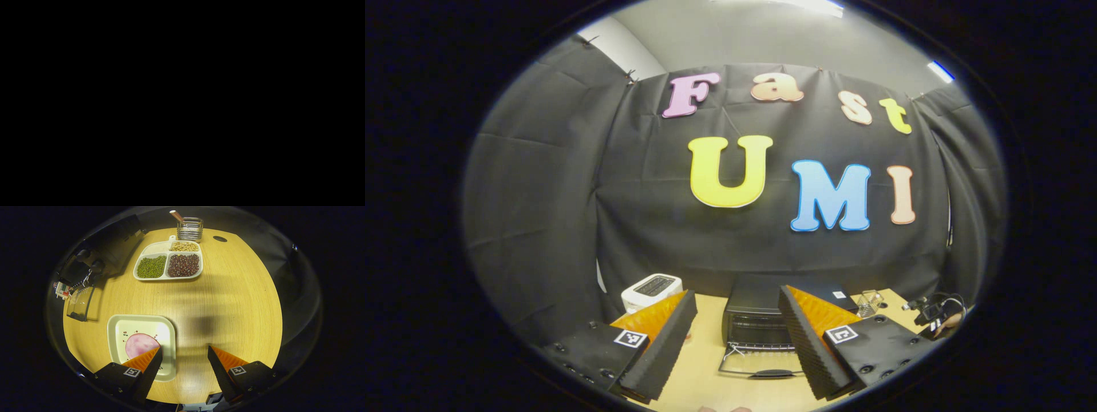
1. Not the pixel distance, the real one: how far is the spot at (181, 288) from the wooden table at (234, 291)?
It's about 0.118 metres.
2. Not the pixel distance, the real one: how far is the spot at (113, 332) from the spot at (153, 312)?
It's about 0.112 metres.
3. Not the pixel distance, the real one: how far is the spot at (187, 287) from the spot at (136, 264)?
It's about 0.144 metres.
